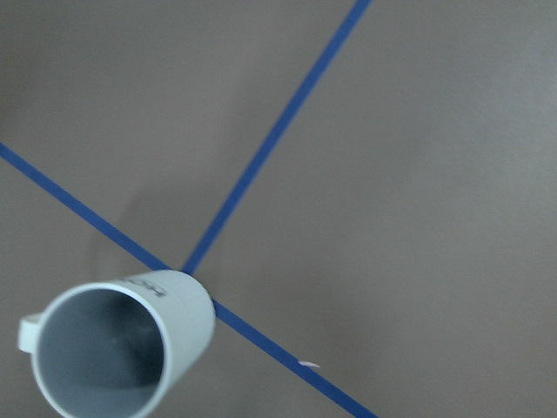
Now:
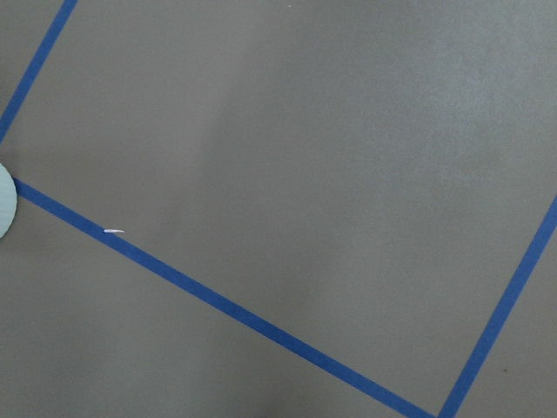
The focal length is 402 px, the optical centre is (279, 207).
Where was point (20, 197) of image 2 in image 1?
[217, 318]
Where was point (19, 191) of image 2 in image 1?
[216, 312]
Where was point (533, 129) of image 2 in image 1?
out of view
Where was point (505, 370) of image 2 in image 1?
out of view
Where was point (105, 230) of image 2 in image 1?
[300, 362]
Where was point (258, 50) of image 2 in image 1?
[473, 197]
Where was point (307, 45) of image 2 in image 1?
[527, 199]
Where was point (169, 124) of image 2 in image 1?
[373, 263]
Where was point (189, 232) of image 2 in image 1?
[386, 376]
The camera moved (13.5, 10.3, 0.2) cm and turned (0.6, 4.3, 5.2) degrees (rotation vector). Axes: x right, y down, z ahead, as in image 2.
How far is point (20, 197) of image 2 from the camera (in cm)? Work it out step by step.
Same point in image 1: (217, 318)
Lens distortion: small
Corrected for the turn = (217, 318) rotated by (-0.6, -4.3, -5.2) degrees = (196, 331)
Parallax in x = 196 − 20 = 176 px
Pixels from centre = 196 − 279 = -83 px
Depth = (focal length × move right − pixels from centre × move ahead) / parallax = (402 × 13.5 − (-83) × 0.2) / 176 = (5427 − (-16.6)) / 176 = 5443.6 / 176 = 30.9 cm
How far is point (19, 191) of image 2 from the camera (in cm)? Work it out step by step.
Same point in image 1: (216, 312)
Lens distortion: small
Corrected for the turn = (216, 312) rotated by (-0.6, -4.3, -5.2) degrees = (195, 325)
Parallax in x = 195 − 19 = 176 px
Pixels from centre = 195 − 279 = -84 px
Depth = (focal length × move right − pixels from centre × move ahead) / parallax = (402 × 13.5 − (-84) × 0.2) / 176 = (5427 − (-16.8)) / 176 = 5443.8 / 176 = 30.9 cm
